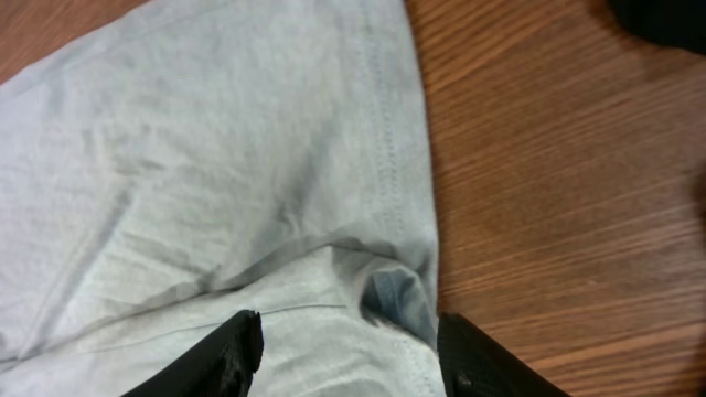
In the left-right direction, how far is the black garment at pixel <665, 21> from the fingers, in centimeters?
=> Right 10.1 cm.
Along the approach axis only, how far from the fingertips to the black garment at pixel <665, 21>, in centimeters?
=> Approximately 5.5 cm.
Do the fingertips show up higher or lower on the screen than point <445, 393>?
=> Higher.
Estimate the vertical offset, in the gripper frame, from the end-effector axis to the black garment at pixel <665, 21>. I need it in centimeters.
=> Up 7.5 cm.
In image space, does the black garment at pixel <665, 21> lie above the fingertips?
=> Yes.
